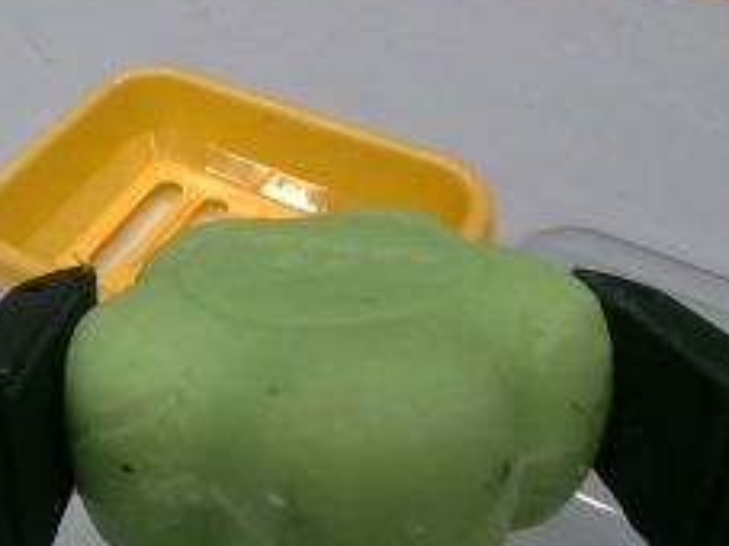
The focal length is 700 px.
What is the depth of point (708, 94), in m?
0.27
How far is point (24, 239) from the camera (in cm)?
20.1
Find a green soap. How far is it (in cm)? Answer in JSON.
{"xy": [338, 377], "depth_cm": 6.6}
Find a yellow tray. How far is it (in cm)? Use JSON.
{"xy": [178, 152], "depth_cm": 23.5}
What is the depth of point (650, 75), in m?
0.28
